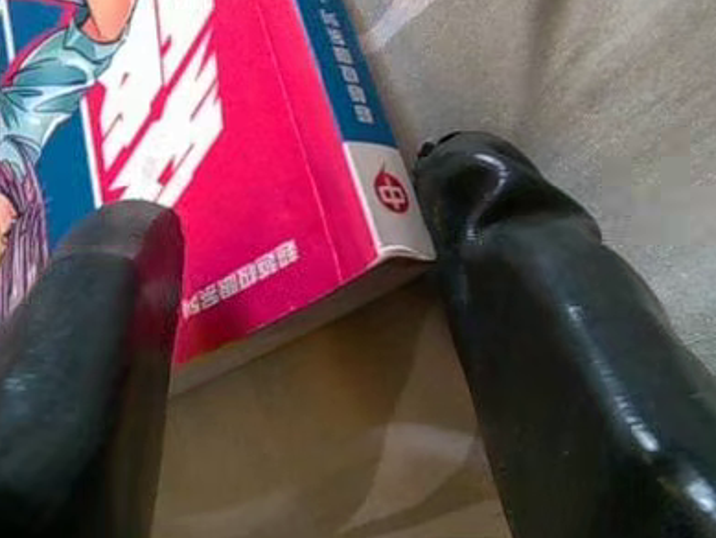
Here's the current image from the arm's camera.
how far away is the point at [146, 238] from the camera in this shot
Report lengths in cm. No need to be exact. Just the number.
9

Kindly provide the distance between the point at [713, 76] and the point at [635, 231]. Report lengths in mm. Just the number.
19

